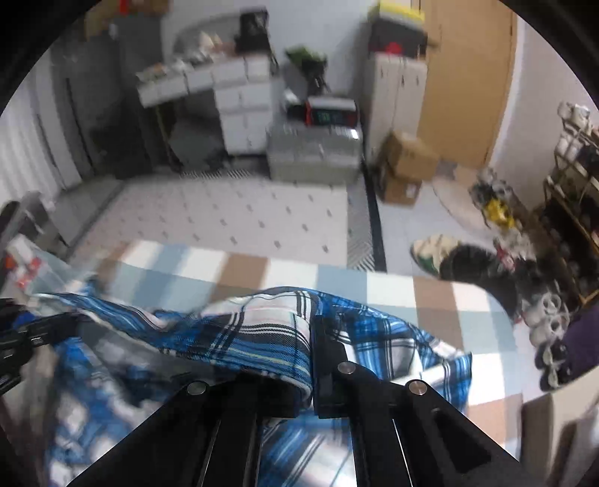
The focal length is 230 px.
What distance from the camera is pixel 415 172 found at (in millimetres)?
857

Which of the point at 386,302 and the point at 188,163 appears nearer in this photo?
the point at 386,302

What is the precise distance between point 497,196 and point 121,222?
223.7 cm

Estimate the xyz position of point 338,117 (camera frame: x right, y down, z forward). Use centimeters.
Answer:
(15.1, -59.7, 87.0)

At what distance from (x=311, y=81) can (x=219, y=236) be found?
3.356 feet

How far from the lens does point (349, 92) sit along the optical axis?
1178 mm

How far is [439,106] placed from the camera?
1119 mm

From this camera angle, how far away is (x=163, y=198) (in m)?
1.100

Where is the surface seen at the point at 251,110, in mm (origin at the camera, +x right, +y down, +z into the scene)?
(-272, -761, 1020)

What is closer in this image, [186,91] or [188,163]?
[186,91]

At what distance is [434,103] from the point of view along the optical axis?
1115 millimetres

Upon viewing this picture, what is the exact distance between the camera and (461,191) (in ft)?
3.963

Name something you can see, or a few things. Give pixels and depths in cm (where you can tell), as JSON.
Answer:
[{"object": "floor", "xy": [399, 240], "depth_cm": 87.7}, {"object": "plaid shirt", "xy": [262, 333]}]

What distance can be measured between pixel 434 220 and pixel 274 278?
100.8 cm

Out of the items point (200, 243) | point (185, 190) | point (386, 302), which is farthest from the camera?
point (185, 190)

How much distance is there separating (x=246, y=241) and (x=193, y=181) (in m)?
0.665

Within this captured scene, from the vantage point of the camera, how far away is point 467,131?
46.50 inches

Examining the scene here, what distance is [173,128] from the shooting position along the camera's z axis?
118.5 cm
